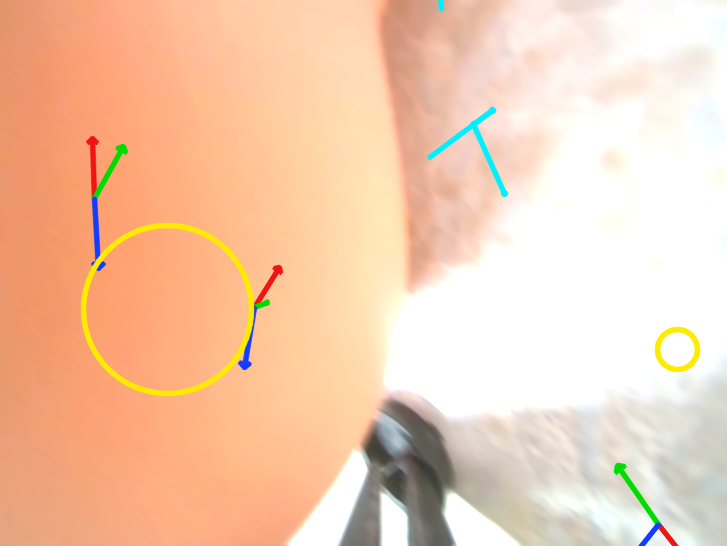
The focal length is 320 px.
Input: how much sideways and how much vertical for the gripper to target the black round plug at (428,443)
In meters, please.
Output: right 0.009 m, up 0.013 m
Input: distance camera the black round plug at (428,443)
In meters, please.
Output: approx. 0.088 m
